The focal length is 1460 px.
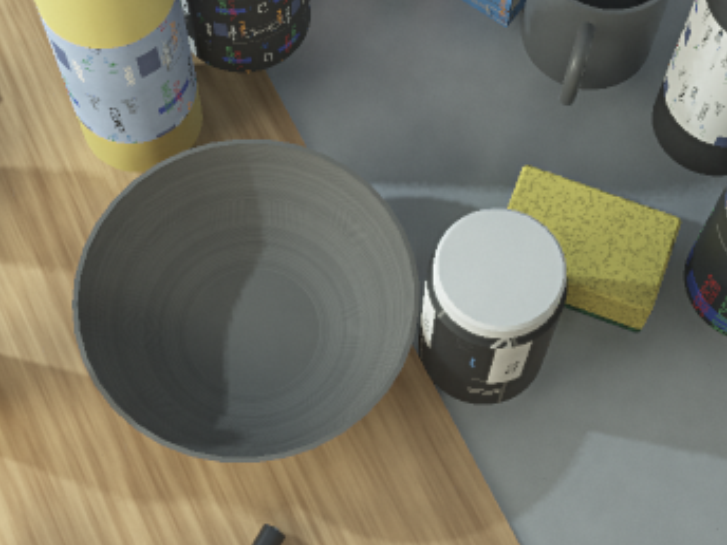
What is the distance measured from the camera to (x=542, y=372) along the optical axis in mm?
865

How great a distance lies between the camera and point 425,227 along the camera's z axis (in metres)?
0.900

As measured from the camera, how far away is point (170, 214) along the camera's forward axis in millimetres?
863

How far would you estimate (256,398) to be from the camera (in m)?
0.851

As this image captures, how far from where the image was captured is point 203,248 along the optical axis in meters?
0.879
